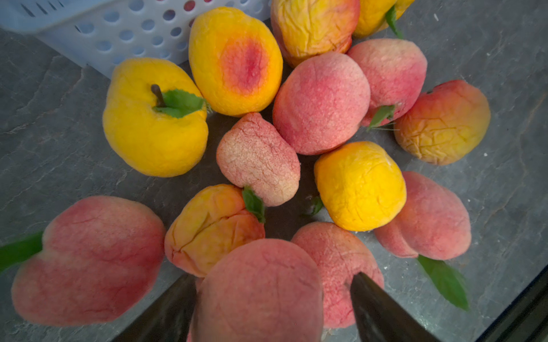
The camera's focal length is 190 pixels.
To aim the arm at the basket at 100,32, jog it 96 mm left and 105 mm up.
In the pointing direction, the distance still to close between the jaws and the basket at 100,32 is 66 mm.
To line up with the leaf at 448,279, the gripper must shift right.
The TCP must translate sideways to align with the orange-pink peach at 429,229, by 115 mm right.
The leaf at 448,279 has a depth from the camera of 139 mm.
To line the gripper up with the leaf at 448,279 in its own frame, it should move 128 mm right and 40 mm down.
